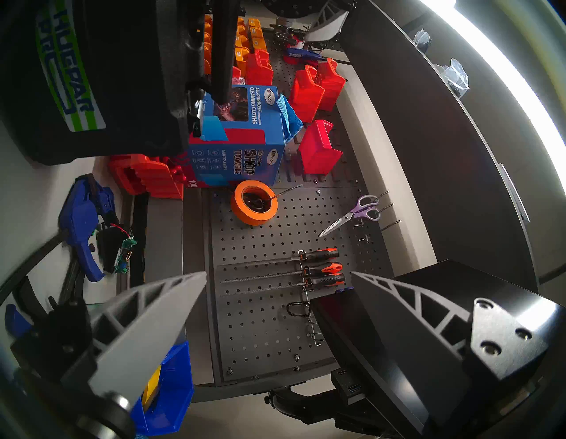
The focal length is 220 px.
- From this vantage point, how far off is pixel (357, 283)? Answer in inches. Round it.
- About 4 inches.
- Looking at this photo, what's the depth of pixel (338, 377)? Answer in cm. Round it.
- About 23 centimetres.
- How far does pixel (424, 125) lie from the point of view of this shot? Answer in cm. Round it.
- About 62 centimetres.
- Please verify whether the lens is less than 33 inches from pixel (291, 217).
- Yes.
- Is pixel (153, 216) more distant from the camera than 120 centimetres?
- No.
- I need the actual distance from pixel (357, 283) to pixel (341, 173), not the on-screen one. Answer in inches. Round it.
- About 26 inches.
